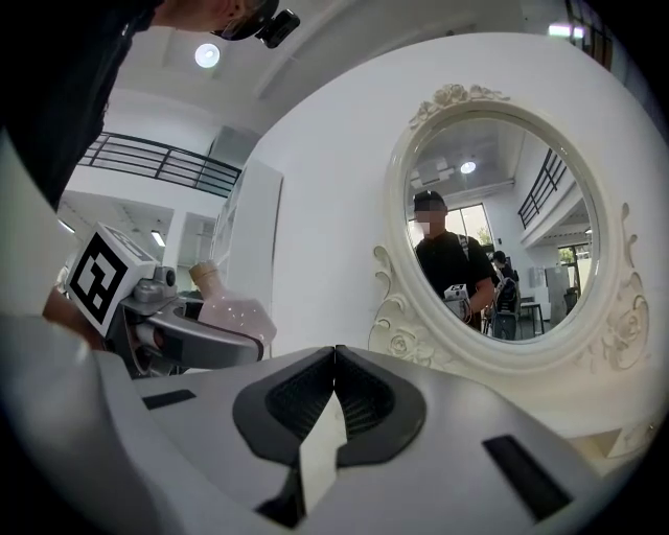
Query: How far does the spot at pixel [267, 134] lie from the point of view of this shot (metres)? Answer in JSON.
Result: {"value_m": 1.855}
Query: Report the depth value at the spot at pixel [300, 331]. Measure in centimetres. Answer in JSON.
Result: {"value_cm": 61.8}
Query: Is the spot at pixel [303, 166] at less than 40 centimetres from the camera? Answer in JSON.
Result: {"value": false}
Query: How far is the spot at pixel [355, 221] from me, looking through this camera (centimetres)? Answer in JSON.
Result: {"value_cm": 49.7}
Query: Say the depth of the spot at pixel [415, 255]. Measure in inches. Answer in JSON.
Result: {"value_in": 12.3}
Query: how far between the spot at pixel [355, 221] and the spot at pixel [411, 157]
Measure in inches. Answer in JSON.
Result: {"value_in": 9.7}
